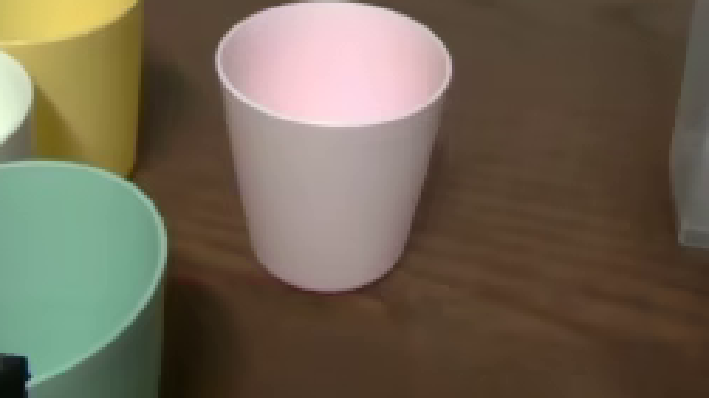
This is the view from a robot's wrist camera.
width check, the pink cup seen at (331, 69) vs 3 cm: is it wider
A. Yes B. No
A
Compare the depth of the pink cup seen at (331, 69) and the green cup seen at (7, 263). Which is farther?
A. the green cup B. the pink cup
B
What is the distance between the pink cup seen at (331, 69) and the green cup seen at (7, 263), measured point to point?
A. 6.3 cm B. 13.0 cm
B
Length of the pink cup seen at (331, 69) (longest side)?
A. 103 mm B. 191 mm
A
